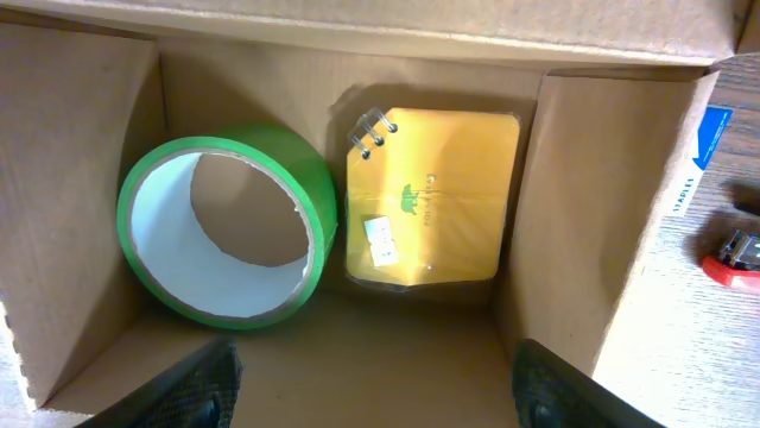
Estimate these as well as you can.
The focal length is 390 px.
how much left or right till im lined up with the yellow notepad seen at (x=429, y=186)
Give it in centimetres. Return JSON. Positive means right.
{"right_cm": 2.4}
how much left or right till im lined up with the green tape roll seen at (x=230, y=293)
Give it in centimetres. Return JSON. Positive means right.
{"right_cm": -7.4}
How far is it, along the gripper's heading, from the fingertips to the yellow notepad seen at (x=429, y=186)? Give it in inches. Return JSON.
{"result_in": 3.8}
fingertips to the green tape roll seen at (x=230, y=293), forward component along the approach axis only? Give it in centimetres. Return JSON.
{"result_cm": 8.8}
